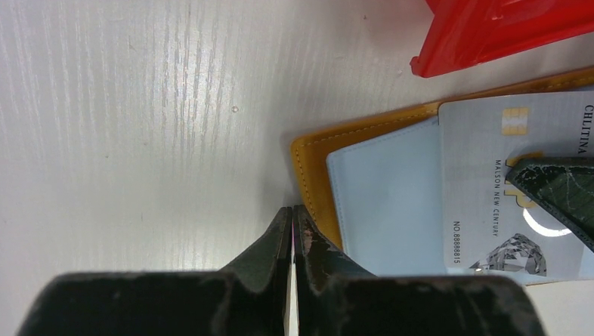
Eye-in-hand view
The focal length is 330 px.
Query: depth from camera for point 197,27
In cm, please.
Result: 11.5
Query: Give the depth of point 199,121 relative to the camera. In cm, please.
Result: 12.8
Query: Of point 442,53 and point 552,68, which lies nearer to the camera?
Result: point 442,53
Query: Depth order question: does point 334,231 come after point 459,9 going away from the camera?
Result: Yes
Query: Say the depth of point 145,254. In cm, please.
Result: 15.2
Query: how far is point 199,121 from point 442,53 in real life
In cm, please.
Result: 8.8
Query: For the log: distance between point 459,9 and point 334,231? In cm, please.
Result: 10.2
